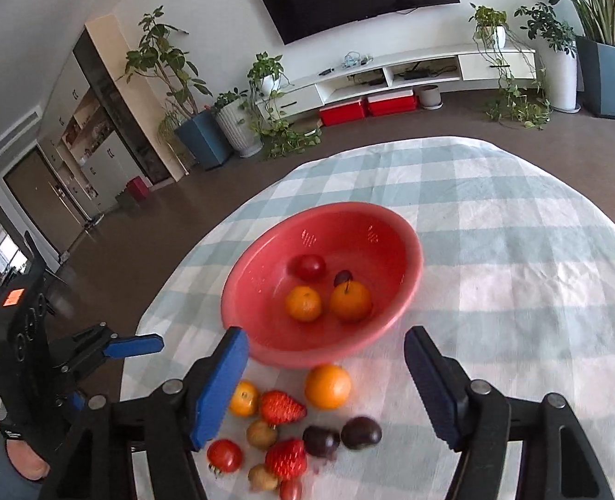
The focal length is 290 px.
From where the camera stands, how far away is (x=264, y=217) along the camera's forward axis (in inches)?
18.73

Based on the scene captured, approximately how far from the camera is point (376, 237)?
0.969ft

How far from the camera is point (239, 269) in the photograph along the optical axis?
304 mm

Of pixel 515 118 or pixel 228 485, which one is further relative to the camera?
pixel 515 118

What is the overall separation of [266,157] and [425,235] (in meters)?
2.01

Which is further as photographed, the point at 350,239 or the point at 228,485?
the point at 350,239

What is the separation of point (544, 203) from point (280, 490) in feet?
1.35

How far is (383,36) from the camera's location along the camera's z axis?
1.57 meters

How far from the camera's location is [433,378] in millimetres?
78

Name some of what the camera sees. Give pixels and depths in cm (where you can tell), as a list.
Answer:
- red bowl (287, 348)
- checked tablecloth (532, 307): 19.0 cm
- low white cabinet (417, 71): 159.6 cm
- tomato (310, 266): 31.5 cm

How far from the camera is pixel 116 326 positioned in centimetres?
146.8

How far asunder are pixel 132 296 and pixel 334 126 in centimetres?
190.3

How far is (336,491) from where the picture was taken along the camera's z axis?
15.7 cm

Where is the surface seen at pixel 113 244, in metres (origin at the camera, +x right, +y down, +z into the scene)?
(-2.123, -0.071, 2.567)

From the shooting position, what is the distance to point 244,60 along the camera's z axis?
1965mm

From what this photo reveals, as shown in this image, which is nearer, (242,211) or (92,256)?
(242,211)

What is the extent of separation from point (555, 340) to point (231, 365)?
9.58 inches

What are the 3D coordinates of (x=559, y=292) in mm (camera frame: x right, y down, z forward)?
(233, 37, 183)
